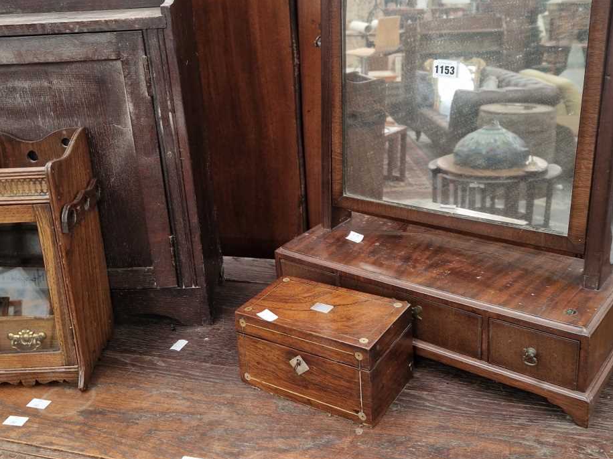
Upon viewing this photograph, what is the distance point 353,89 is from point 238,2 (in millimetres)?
370

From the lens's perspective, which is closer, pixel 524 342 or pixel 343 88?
pixel 524 342

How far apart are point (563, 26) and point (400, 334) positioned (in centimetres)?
50

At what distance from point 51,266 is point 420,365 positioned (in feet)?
2.04

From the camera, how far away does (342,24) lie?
109cm

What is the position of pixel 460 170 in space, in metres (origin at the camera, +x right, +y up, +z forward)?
(0.25, 0.10, 1.06)

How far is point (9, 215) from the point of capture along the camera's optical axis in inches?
37.5

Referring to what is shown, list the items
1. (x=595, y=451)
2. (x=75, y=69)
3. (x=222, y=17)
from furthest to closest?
(x=222, y=17) → (x=75, y=69) → (x=595, y=451)

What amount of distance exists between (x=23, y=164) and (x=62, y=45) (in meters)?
0.24

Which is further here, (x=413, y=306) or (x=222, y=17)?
(x=222, y=17)

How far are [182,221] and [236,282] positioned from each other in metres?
0.30

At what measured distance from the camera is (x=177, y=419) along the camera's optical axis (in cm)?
99

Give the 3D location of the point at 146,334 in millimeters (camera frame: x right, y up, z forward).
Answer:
(-311, -203, 1230)

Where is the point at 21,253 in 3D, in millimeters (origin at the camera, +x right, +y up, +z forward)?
(-461, -39, 1010)

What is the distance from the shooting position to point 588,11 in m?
0.86

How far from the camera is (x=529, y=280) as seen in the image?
1007mm

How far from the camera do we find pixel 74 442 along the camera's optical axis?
95cm

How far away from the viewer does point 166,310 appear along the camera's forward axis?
1.24 meters

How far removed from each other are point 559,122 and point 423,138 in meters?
0.22

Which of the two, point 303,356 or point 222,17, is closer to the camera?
point 303,356

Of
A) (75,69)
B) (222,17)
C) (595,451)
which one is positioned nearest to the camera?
(595,451)

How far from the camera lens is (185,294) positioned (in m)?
1.22

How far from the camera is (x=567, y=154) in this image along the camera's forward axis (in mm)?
948
